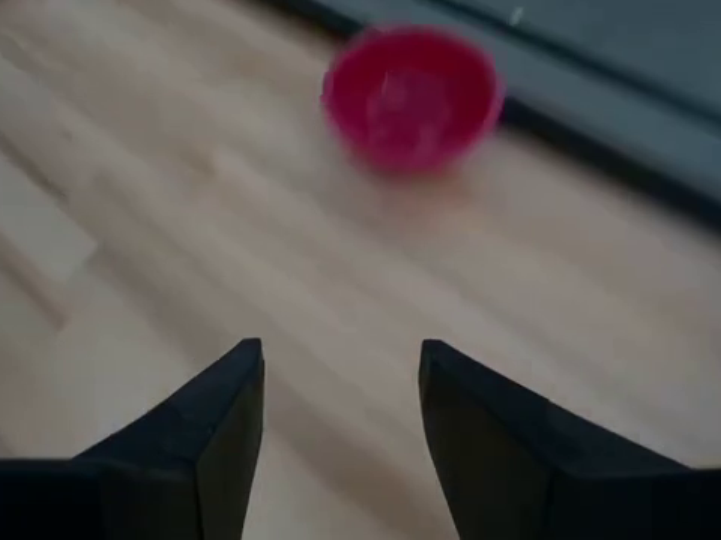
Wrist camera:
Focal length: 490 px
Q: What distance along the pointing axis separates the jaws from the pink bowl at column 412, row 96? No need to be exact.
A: 28 cm.
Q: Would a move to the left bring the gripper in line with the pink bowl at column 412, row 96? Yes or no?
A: No.
